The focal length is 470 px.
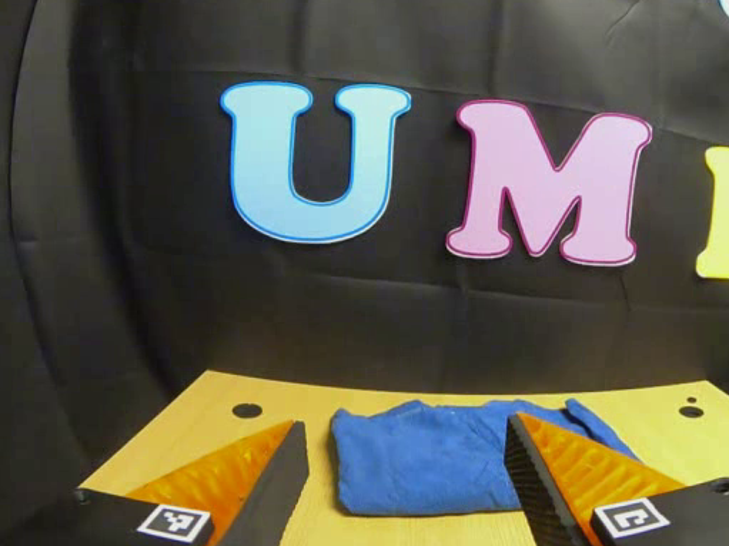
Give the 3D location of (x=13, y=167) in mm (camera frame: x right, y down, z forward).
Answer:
(-680, -204, 661)

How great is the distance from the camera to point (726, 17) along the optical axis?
583 mm

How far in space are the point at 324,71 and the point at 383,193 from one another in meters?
0.260

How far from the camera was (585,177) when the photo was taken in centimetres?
71.0

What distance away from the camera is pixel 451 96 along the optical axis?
707mm

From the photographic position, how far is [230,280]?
82.7 centimetres

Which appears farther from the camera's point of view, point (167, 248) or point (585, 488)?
point (167, 248)

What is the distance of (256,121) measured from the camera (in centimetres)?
72.7

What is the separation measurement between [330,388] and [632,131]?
0.785 meters

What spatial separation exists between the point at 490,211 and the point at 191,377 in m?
0.712

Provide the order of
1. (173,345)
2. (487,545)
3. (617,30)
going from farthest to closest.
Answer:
1. (173,345)
2. (617,30)
3. (487,545)

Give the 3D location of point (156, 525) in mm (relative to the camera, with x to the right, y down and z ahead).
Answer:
(-47, 65, 79)

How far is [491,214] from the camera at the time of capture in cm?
74.6

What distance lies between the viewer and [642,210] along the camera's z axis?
71.9 cm

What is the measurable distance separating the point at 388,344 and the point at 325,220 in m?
0.290

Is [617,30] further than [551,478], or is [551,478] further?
[617,30]

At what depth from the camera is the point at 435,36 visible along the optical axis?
67.5 cm
